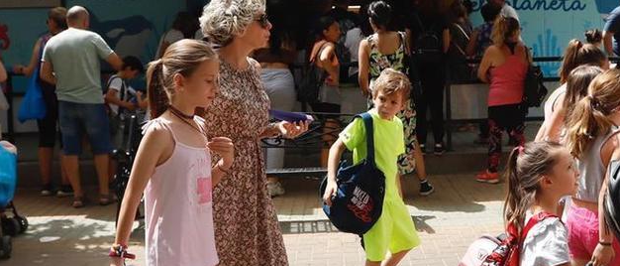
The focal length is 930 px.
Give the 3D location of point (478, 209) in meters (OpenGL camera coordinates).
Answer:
(1.58, -0.72, -8.56)

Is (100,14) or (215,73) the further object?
(100,14)

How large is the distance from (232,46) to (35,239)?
4.84 m

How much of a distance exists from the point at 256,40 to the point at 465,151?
7.13 m

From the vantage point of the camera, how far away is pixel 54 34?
32.3 feet

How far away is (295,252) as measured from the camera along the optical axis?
7255 mm

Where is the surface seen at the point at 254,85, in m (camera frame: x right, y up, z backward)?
(-0.24, 0.21, -4.13)

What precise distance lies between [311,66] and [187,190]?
7.22 m

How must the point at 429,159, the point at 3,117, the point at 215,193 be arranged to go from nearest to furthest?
the point at 215,193, the point at 429,159, the point at 3,117

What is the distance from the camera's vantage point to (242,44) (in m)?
3.95

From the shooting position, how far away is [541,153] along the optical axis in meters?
3.36

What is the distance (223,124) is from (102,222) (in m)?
5.13

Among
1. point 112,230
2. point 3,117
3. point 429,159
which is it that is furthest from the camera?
point 3,117

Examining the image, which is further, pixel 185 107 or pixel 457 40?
pixel 457 40

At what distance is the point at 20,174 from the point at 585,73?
781 centimetres

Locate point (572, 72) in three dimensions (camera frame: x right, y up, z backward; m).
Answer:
(1.31, 0.30, -4.51)

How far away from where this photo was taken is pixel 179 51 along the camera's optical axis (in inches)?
138

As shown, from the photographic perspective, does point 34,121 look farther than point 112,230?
Yes

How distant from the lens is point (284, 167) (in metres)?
10.4

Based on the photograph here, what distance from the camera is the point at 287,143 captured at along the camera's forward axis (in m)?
9.56

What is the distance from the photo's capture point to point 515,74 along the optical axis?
9.25 metres

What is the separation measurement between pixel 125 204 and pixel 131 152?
4.33 m

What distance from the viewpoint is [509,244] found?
345 centimetres
